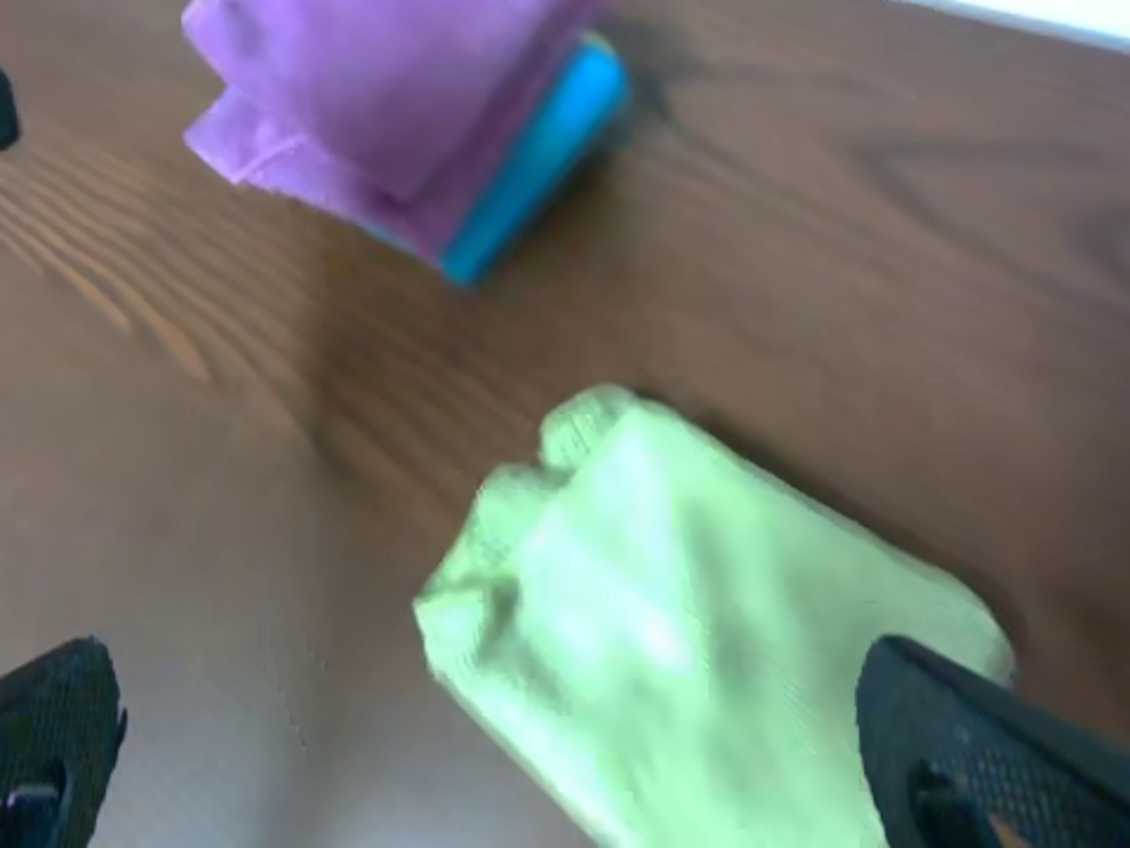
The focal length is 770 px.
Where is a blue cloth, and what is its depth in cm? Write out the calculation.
Location: (540, 144)
Endpoints: (466, 285), (616, 51)
Apparent span = √((616 − 466)² + (285 − 51)²) = 278 px
Actual span ≈ 11.8 cm
Distance = focal length × actual span ÷ apparent span = 770 × 11.8 ÷ 278 = 32.7 cm
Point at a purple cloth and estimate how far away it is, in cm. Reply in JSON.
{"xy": [389, 95], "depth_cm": 30.2}
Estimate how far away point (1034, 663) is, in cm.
24.5
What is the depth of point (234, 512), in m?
0.33
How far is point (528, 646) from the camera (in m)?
0.25
